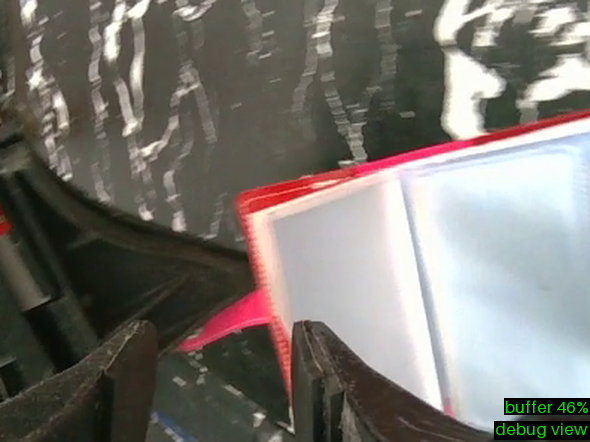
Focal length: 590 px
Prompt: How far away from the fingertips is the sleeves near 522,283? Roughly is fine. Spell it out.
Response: eleven centimetres

